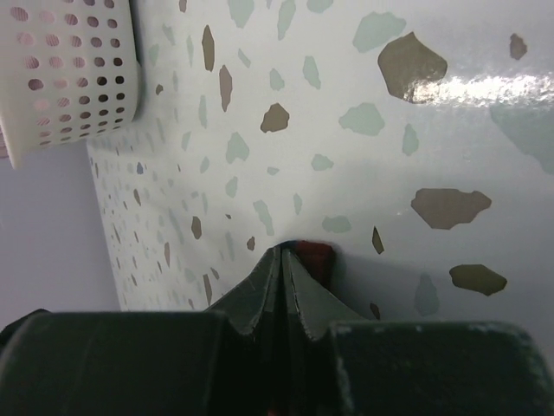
The depth of the spot at pixel (x=528, y=117) is seventy-three millimetres.
The spot at pixel (x=307, y=313) appears at a camera distance of seventy-six millimetres.
Seen from the camera, the spot at pixel (x=168, y=230) lies at a depth of two hundred seventy-seven millimetres.
The estimated distance from the spot at pixel (x=368, y=264) to the spot at pixel (x=291, y=87) is seventy-one millimetres.
